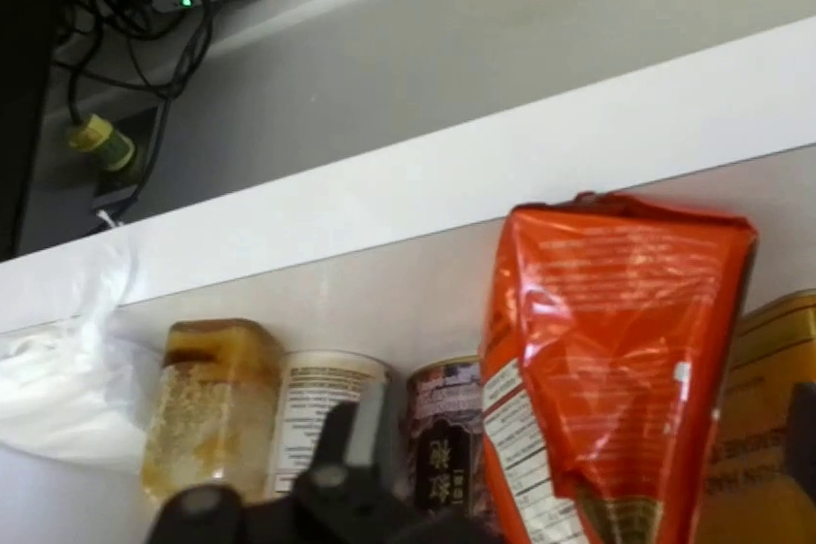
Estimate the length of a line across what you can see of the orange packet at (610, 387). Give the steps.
True size ~ 6.6 cm
Edge pixels: (481, 362), (713, 408)
Size in the image = sqrt((713 - 481)**2 + (408 - 362)**2) = 237 px
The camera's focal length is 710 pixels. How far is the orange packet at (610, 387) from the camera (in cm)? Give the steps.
Distance = focal length * true size / size in the image = 710 * 6.6 / 237 = 19.8 cm
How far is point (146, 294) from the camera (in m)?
0.279
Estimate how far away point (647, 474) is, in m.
0.180
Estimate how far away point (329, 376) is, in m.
0.311
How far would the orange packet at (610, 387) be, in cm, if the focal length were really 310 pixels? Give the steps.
Distance = focal length * true size / size in the image = 310 * 6.6 / 237 = 8.6 cm
